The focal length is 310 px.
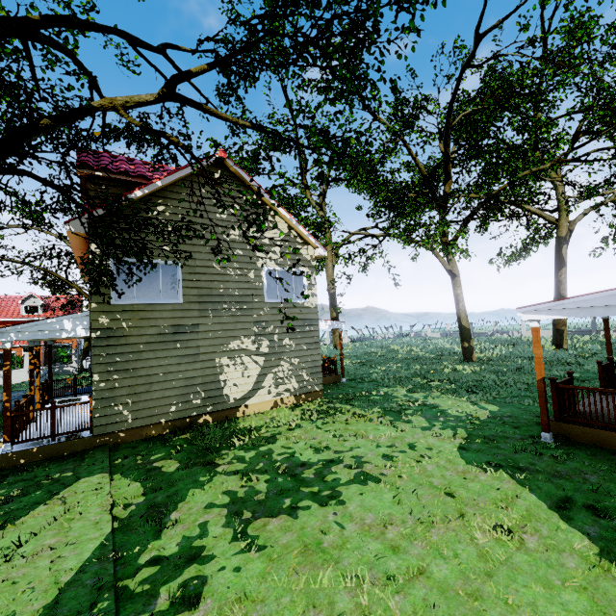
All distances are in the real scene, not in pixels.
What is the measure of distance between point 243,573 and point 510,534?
3.60 m

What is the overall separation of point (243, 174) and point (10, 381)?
9433 mm

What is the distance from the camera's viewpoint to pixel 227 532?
4691 mm

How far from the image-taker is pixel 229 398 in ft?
35.6

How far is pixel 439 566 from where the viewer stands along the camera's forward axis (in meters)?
3.80

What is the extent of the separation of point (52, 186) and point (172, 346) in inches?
224

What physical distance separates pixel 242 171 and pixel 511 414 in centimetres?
1225

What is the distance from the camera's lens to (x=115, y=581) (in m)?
3.80

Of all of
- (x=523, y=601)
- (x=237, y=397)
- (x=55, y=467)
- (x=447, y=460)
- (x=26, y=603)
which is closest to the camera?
(x=523, y=601)

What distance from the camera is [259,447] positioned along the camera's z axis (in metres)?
8.05

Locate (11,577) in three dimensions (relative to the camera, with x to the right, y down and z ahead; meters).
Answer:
(-3.90, 3.53, 4.04)

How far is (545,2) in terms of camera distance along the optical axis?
1324 centimetres

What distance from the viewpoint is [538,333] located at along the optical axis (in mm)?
7402

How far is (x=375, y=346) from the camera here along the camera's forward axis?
34.6 meters

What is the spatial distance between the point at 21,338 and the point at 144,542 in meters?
6.67

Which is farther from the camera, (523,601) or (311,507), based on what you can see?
(311,507)

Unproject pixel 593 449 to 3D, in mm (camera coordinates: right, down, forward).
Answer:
(6233, 3080, 6727)

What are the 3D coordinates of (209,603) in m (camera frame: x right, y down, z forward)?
(-1.12, 3.34, 3.49)

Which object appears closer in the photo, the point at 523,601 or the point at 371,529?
the point at 523,601

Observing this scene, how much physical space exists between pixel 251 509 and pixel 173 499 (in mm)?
1633

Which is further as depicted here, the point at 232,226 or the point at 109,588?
the point at 232,226

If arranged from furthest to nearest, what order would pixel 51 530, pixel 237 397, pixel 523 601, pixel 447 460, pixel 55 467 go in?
pixel 237 397 → pixel 55 467 → pixel 447 460 → pixel 51 530 → pixel 523 601

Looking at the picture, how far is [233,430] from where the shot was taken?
952 cm
